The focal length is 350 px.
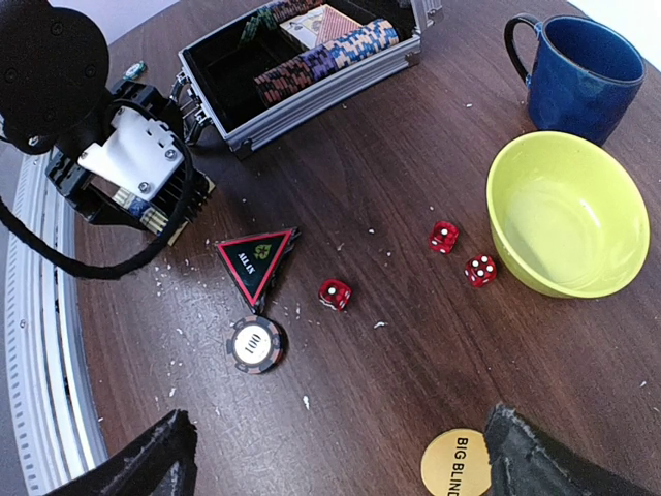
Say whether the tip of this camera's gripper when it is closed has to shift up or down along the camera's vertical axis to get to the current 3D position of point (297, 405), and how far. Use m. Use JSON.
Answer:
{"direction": "down", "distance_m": 0.048}

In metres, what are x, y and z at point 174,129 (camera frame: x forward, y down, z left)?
(0.240, -0.089, 0.124)

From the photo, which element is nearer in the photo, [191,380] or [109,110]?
[109,110]

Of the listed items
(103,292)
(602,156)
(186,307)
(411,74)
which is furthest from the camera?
(411,74)

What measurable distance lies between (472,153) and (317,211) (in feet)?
0.43

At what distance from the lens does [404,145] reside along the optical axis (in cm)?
27.4

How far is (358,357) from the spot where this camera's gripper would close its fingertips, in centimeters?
12.3

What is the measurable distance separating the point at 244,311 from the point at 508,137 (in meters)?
0.25

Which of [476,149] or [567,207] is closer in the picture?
[567,207]

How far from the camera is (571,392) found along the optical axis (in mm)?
175

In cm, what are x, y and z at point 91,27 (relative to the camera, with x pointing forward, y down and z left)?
(10.8, -9.7, 10.9)

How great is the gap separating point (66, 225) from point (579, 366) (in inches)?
19.69

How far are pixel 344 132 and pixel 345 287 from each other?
141 millimetres

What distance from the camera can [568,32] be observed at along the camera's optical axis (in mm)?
207

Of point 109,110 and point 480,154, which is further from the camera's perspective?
point 480,154

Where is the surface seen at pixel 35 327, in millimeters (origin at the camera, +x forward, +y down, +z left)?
(273, 87, 322)

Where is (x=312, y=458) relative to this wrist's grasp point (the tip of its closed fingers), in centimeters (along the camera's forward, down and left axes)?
(9.9, 7.8, 1.6)

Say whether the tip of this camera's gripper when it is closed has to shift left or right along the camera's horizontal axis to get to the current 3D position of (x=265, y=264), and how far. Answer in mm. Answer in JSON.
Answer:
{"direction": "left", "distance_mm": 50}

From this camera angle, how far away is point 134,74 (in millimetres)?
418

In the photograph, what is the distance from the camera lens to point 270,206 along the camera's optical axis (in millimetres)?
273

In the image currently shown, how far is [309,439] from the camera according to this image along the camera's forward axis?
0.20 metres

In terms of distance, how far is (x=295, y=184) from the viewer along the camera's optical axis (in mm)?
277

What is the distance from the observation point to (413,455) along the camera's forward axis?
0.597 ft

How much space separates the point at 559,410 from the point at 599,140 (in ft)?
0.69

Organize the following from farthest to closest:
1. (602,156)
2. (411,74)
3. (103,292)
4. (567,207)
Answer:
(411,74) → (103,292) → (567,207) → (602,156)

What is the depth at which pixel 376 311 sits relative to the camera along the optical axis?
0.22 m

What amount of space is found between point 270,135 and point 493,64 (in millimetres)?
234
